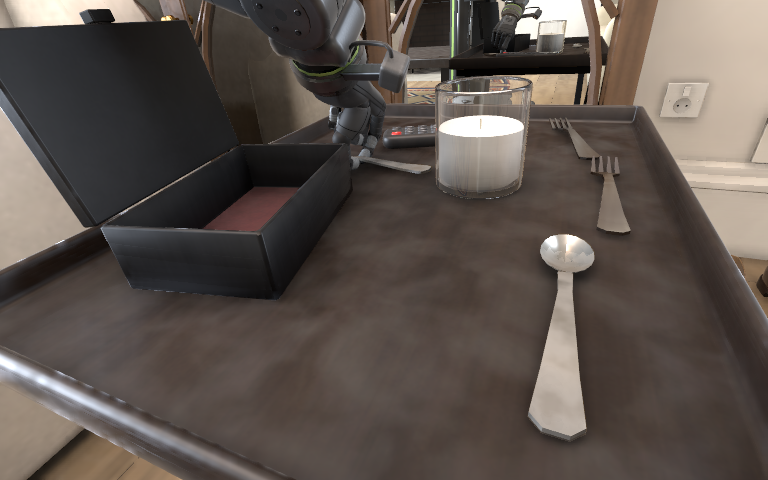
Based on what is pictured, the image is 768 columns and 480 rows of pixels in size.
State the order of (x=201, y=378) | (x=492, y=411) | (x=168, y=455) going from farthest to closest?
(x=201, y=378) → (x=492, y=411) → (x=168, y=455)

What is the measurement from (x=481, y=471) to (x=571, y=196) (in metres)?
0.26

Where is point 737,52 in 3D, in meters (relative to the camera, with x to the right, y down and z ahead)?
(0.848, -0.450, 0.920)

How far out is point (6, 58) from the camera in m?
0.20

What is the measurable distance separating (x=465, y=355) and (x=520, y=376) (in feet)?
0.09

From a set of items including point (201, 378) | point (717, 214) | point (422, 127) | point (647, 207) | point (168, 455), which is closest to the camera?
point (168, 455)

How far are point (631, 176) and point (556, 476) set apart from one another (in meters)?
0.31

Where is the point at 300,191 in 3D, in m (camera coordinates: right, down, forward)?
(-0.057, -0.033, 0.261)

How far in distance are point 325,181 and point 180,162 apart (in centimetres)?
11.5

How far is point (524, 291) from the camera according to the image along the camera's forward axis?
22.6cm

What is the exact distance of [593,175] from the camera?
0.36m

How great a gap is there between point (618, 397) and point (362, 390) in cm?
11.0

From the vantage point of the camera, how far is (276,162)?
375 mm

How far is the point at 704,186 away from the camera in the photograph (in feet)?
3.48

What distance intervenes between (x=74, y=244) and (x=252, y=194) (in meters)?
0.14

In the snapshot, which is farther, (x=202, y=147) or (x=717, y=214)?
(x=717, y=214)

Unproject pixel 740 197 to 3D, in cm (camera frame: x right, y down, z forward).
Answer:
(97.1, -11.6, 104.5)

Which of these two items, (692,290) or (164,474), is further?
(164,474)

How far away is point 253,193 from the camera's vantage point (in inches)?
14.94

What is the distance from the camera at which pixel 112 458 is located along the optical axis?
727 millimetres

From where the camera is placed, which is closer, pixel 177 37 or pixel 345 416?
pixel 345 416

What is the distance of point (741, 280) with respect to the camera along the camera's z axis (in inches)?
7.37

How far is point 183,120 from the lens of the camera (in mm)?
311
